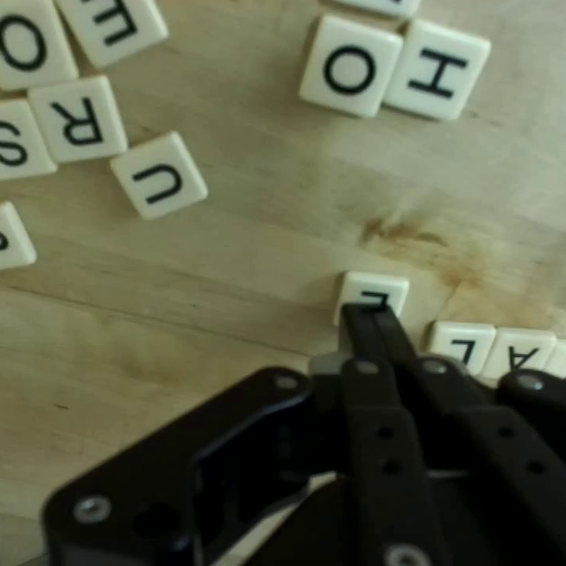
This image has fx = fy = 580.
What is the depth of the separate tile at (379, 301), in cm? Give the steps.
Actual size ~ 2.0 cm
Endpoints: (338, 297), (405, 304)
Apparent size = sqrt((405 - 338)**2 + (304 - 297)**2) = 67 px
Distance = focal length * actual size / apparent size = 580 * 2.0 / 67 = 17.3 cm
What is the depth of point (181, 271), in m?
0.166
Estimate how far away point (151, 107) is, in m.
0.138
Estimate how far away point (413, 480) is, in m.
0.084
